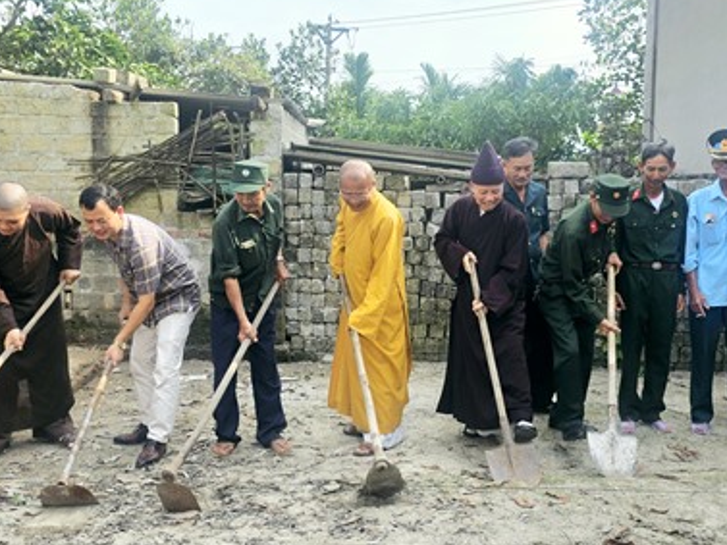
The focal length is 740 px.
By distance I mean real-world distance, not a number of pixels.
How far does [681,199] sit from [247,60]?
22.4m

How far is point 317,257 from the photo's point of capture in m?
7.41

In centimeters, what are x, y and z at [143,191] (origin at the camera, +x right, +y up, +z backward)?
(-245, 91, -831)

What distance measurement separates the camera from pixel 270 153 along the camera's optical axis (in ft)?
26.8

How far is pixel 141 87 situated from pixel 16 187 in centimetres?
437

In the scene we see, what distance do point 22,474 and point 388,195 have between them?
4190 millimetres

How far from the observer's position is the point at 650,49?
13139 millimetres

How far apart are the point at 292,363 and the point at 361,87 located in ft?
67.3

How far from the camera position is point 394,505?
3.81 m

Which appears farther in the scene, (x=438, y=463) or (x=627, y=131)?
(x=627, y=131)

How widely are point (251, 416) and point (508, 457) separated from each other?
215cm

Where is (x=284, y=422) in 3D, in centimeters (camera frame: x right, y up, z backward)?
(-51, -97, -481)

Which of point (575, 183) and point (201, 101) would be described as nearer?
point (575, 183)

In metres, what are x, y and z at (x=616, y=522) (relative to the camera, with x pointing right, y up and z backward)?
(1.22, -1.21, -3.54)

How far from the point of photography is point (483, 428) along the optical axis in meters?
4.70

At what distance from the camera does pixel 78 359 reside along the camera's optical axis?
7416mm

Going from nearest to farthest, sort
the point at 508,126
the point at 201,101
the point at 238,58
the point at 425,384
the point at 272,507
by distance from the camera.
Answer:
the point at 272,507, the point at 425,384, the point at 201,101, the point at 508,126, the point at 238,58

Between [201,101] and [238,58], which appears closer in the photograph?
[201,101]

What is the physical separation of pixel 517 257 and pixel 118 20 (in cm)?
2387

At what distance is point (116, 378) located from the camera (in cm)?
690

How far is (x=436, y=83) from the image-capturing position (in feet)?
81.6

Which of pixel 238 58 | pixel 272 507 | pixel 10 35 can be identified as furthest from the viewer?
pixel 238 58

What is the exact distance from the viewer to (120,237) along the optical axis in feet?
14.2
